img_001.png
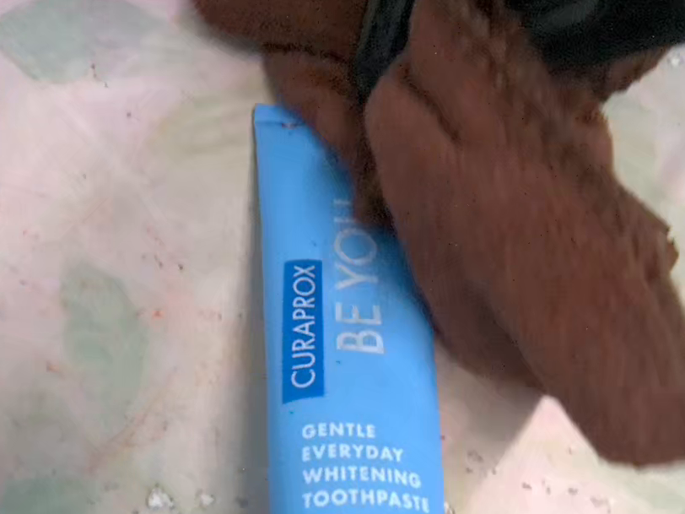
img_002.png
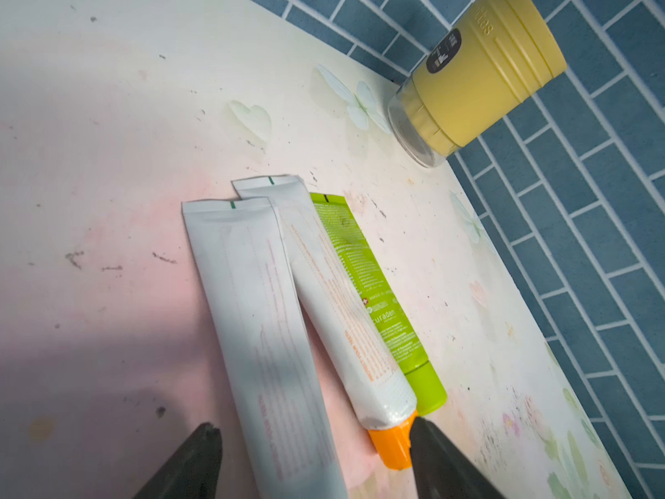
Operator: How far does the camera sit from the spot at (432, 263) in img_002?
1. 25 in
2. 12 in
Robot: 2.
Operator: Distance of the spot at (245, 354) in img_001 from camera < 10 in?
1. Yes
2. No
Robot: 1.
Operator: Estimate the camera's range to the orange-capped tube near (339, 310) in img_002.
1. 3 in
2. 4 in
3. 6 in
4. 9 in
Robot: 3.
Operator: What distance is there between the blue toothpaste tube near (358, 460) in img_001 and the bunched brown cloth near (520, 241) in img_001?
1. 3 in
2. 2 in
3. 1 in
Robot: 2.
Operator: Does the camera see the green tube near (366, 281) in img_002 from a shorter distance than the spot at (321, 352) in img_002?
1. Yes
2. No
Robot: 2.
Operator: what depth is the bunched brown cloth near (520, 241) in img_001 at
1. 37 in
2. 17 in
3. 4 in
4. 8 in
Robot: 3.
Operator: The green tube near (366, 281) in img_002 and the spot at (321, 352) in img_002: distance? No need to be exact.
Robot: 2 in.
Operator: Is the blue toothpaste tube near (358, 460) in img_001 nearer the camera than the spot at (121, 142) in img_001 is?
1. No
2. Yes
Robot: 2.
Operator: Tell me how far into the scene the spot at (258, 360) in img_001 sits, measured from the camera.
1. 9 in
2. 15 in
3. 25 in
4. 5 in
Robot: 4.
